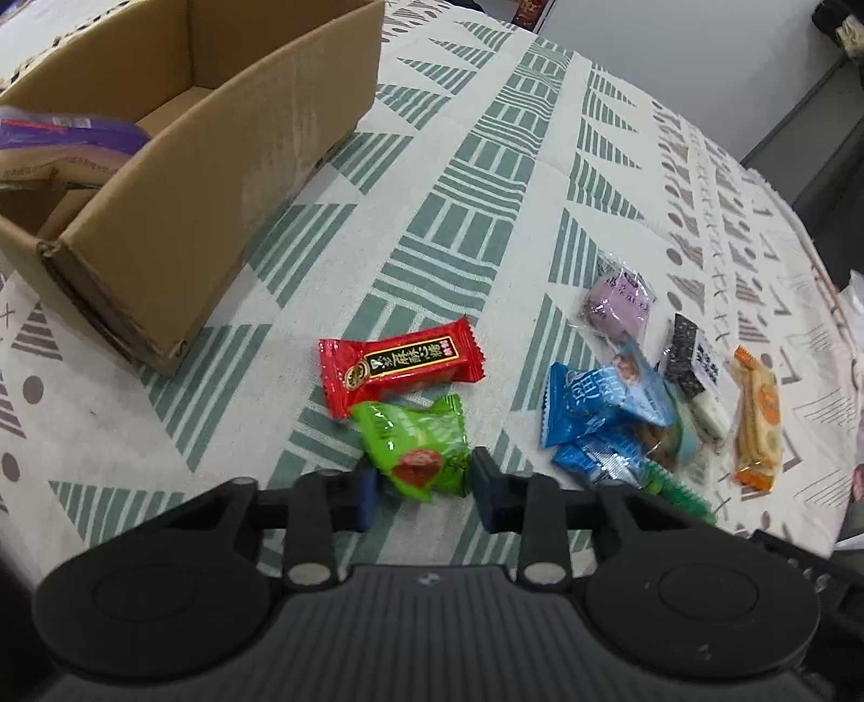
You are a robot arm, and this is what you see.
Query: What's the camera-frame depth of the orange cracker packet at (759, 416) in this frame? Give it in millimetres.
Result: I'd estimate 202 millimetres.
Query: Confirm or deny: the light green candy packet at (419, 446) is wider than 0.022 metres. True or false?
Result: True.
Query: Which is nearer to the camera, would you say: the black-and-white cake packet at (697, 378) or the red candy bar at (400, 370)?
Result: The red candy bar, by the look of it.
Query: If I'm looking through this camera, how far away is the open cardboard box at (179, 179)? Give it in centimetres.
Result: I'd estimate 9.1 centimetres.
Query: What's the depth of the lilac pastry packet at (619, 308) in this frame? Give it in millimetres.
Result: About 203 millimetres from the camera.
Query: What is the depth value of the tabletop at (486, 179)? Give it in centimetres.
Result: The tabletop at (486, 179) sits about 24.2 centimetres away.
